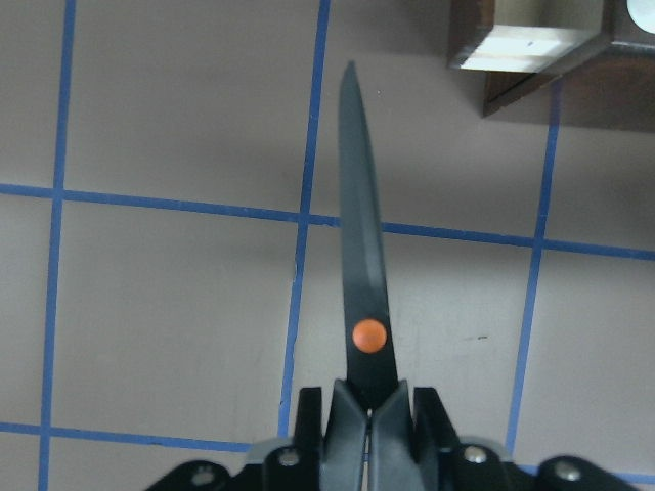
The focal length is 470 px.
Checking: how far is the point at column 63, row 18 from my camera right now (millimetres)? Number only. 444
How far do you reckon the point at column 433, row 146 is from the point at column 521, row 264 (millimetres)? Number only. 149
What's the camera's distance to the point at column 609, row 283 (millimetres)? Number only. 485
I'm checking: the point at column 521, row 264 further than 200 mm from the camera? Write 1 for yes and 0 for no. 1
